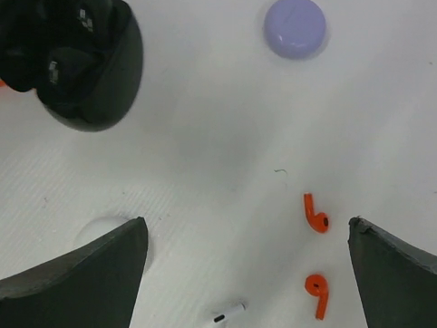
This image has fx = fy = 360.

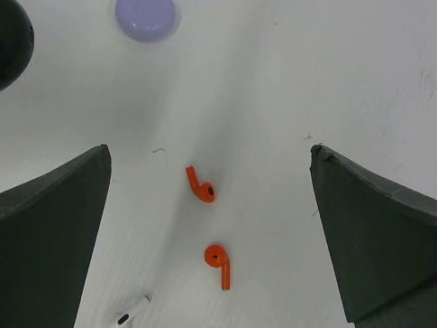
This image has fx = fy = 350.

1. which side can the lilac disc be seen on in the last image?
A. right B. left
B
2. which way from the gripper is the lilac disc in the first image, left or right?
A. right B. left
A
